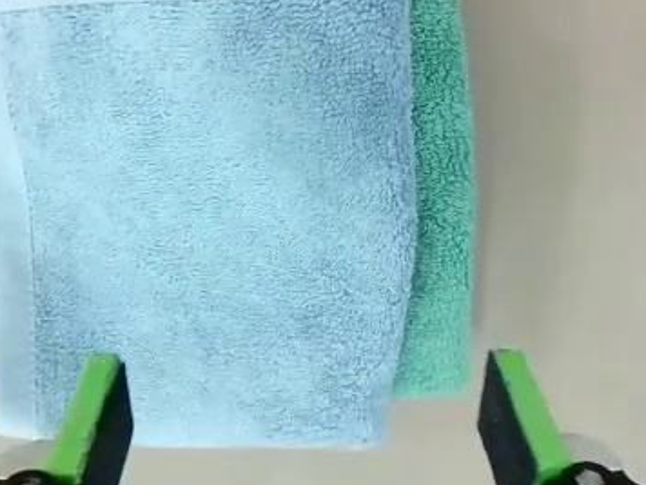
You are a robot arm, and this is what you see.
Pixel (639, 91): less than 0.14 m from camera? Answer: No.
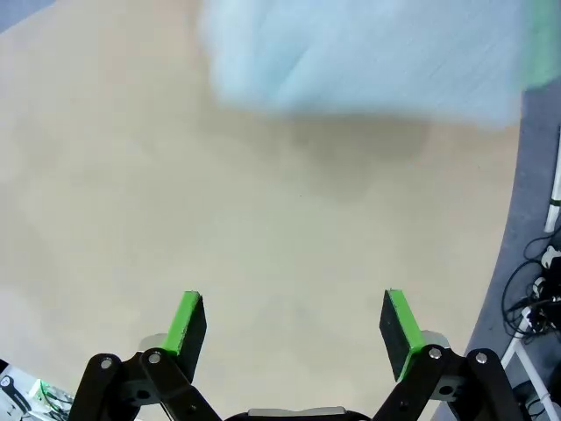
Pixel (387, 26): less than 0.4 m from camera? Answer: Yes.
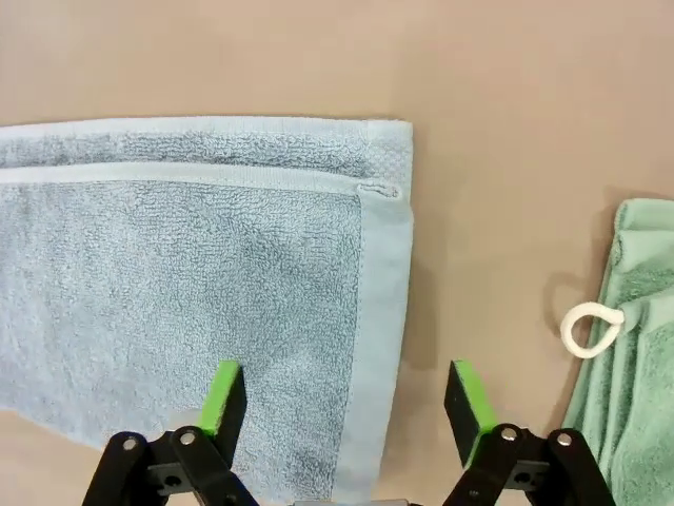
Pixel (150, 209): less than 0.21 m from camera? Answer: Yes.
